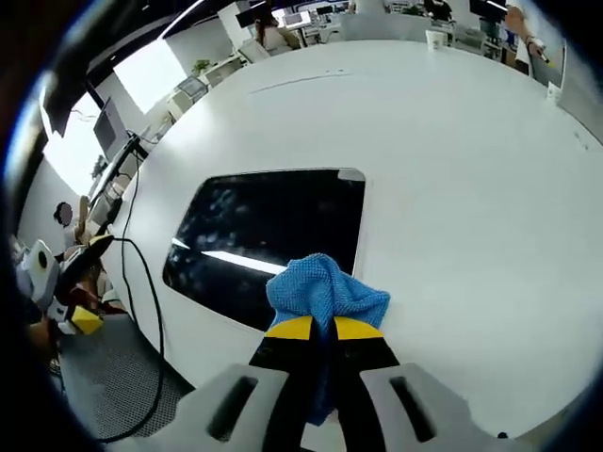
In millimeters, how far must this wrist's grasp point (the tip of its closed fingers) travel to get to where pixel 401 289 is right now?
54

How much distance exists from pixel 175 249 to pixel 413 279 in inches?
10.32

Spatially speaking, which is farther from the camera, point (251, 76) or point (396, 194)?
point (251, 76)

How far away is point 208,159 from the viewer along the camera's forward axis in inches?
11.63

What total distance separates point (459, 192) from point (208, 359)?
283mm

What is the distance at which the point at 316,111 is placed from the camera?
273 millimetres

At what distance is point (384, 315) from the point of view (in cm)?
12.2

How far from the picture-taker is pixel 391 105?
9.32 inches

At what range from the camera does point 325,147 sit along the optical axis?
0.22 meters

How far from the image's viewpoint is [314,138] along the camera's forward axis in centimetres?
23.4

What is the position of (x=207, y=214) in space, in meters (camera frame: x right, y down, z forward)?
(-0.128, -0.017, 0.217)

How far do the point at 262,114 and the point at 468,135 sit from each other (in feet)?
1.13

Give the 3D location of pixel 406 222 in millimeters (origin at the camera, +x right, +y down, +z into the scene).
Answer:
(77, -5, 150)

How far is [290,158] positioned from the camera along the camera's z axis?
0.23 metres

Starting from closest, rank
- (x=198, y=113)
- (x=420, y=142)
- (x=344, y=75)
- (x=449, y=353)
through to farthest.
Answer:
(x=449, y=353), (x=420, y=142), (x=344, y=75), (x=198, y=113)

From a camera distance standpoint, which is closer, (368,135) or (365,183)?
(365,183)

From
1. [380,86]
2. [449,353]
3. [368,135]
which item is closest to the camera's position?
[449,353]

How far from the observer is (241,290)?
0.16 metres

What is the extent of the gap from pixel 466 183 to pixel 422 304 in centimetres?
12.8

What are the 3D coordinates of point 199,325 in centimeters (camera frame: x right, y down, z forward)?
(-11.2, 9.6, 15.5)

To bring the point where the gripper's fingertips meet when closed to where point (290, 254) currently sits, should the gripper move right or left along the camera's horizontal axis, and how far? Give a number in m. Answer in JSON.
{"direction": "left", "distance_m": 0.029}

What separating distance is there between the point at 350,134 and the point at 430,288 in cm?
19.3

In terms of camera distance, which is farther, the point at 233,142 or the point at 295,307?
the point at 233,142

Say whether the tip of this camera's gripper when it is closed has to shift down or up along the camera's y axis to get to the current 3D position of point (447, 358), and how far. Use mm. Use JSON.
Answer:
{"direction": "down", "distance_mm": 36}

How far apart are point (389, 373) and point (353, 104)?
0.32 metres

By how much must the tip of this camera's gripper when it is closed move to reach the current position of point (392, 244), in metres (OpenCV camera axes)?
(0.051, -0.043, 0.018)

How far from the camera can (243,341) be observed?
13.9 cm
